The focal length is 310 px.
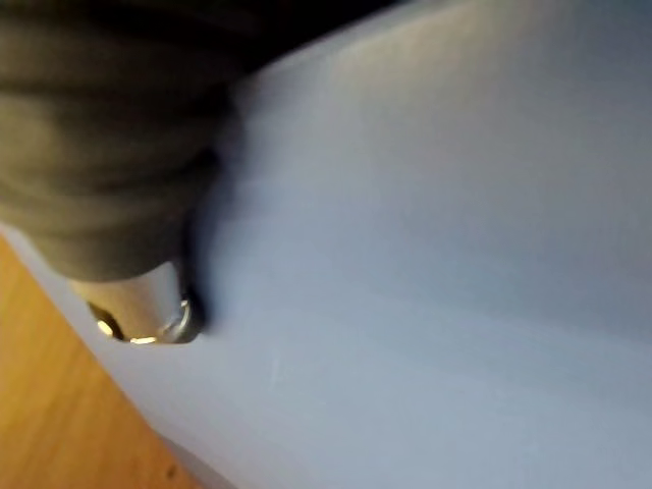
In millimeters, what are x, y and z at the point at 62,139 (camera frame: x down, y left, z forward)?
(-24, 51, 62)

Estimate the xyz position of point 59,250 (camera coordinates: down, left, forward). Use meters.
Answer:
(-0.002, 0.071, 0.085)

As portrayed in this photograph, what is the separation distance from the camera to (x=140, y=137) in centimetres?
8.3

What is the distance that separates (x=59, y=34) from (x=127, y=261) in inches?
2.76

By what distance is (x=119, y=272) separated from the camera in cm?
10.7

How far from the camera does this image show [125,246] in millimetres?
97

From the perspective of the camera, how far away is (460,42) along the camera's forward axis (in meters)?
0.066

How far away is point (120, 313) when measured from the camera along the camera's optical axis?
0.114m

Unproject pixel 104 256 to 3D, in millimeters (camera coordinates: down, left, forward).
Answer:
(0, 63, 91)

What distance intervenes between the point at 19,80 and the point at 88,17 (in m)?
0.020

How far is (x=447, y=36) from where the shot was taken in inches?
2.61

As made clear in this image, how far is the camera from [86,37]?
0.061m

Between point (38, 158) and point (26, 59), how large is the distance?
0.074 ft

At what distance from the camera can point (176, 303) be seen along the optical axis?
0.136 metres

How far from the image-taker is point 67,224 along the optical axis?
8.9 centimetres
